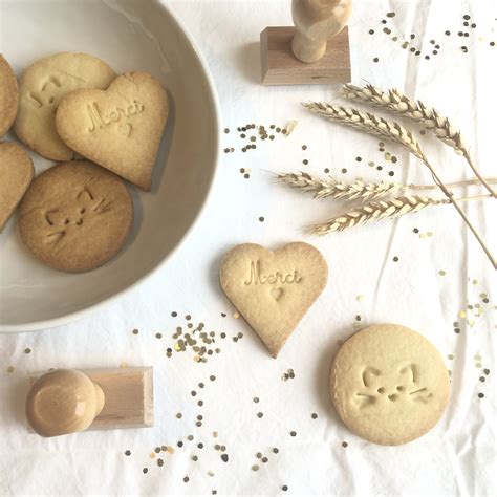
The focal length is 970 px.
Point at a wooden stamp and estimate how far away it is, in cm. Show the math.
Pixel: (90, 400)
Opposite edges: (26, 406), (152, 394)
Apparent size = sqrt((152 - 26)^2 + (406 - 394)^2) = 127 px
Real size ≈ 6.5 cm
Distance = focal length * real size / apparent size = 970 * 6.5 / 127 = 49.6 cm
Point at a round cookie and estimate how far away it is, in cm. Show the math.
Pixel: (389, 384)
Opposite edges: (350, 337), (426, 432)
Apparent size = sqrt((426 - 350)^2 + (432 - 337)^2) = 122 px
Real size ≈ 6.8 cm
Distance = focal length * real size / apparent size = 970 * 6.8 / 122 = 54.1 cm
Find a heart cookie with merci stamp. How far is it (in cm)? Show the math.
Pixel: (117, 125)
Opposite edges: (57, 110), (161, 135)
Apparent size = sqrt((161 - 57)^2 + (135 - 110)^2) = 107 px
Real size ≈ 5.8 cm
Distance = focal length * real size / apparent size = 970 * 5.8 / 107 = 52.6 cm
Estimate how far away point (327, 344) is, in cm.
55.2
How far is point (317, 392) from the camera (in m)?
0.549
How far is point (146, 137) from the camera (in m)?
0.524
